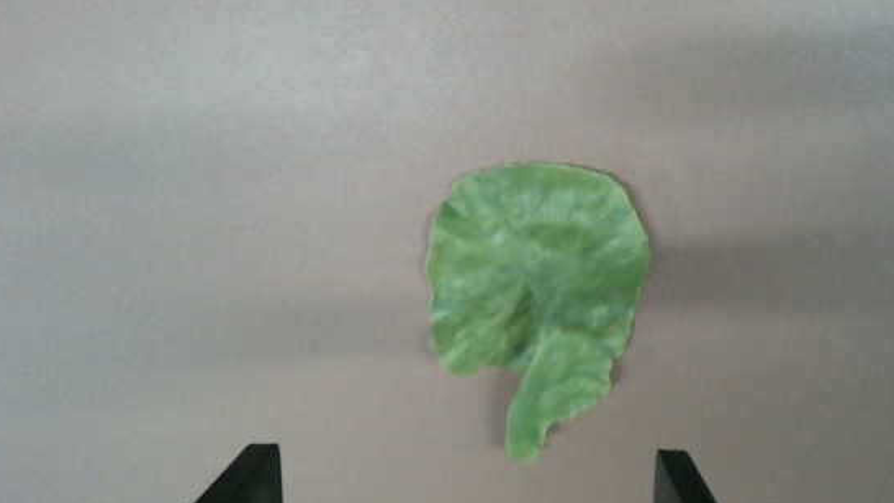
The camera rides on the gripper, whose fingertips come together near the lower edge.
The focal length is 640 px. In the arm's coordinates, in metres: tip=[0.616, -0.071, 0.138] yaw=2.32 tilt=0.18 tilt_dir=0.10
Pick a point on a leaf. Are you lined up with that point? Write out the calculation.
Leaf: pixel (539, 254)
Spot straight below the gripper: (520, 304)
Gap right in the image ≈ 0.010 m
Gap up in the image ≈ 0.024 m
Image right, in the arm's axes = (cos(yaw), sin(yaw)) = (cos(2.32), sin(2.32)) = (-0.681, 0.732)
Image up, in the arm's axes = (-sin(yaw), cos(yaw)) = (-0.732, -0.681)
Move = gap right × image right + gap up × image up = 0.010 × (-0.681, 0.732) + 0.024 × (-0.732, -0.681) = (-0.024, -0.009) m
Goal = tip + move = (0.616, -0.071) + (-0.024, -0.009) = (0.592, -0.080) m
Distance to move = √((-0.024)² + (-0.009)²) = 0.026 m
Lined up (within 0.02 m)? 0.026 ≥ 0.02, so no
